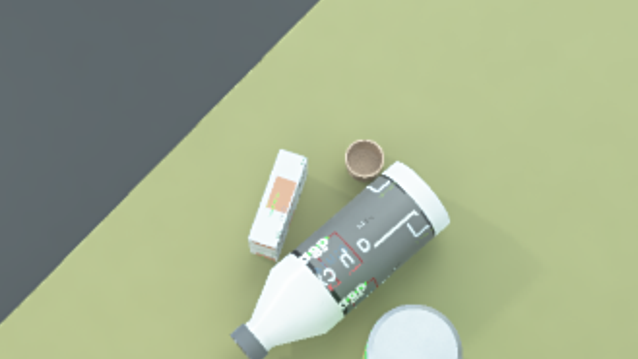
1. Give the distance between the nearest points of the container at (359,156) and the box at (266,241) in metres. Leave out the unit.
0.031
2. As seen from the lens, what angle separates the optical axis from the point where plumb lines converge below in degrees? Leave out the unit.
14
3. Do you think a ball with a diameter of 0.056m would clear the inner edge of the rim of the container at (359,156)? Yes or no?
No
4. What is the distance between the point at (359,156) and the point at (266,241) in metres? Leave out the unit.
0.120
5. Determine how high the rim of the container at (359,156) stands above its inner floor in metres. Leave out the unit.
0.019
